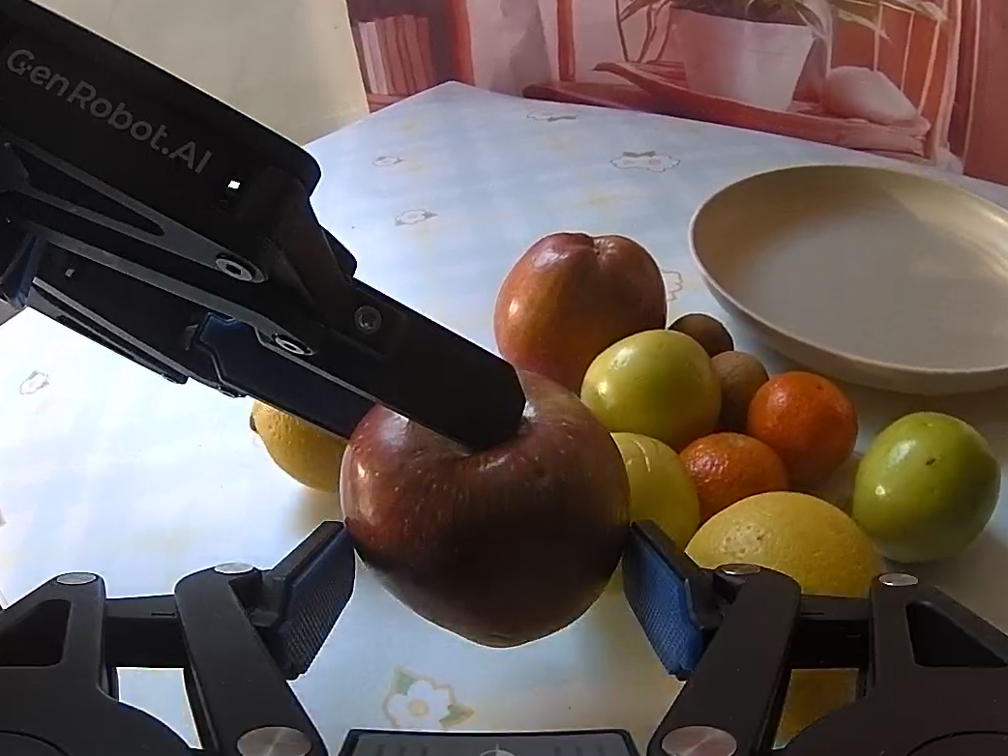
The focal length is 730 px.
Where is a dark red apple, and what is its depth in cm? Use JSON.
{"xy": [502, 545], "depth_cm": 11.2}
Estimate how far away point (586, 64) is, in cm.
74.2
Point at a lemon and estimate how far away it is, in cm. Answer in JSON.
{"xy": [304, 450], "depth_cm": 24.6}
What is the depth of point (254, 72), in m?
1.080
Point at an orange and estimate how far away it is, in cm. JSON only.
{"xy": [798, 411], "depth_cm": 22.8}
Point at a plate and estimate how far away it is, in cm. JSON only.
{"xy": [889, 279], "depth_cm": 33.1}
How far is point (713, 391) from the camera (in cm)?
24.3
